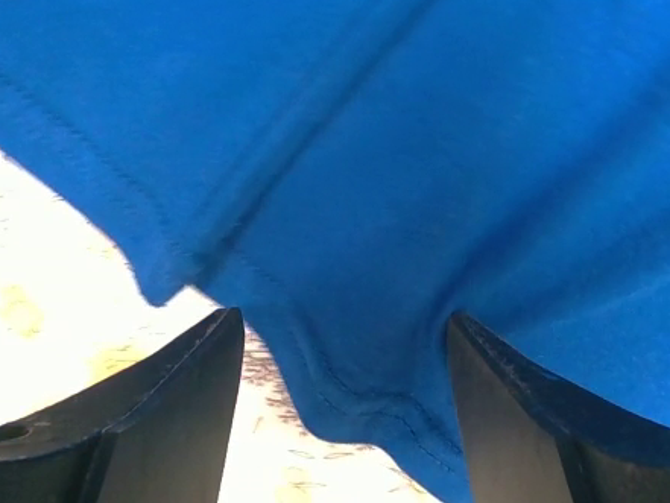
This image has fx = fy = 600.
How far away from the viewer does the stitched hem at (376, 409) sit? Roughly 16.8 cm
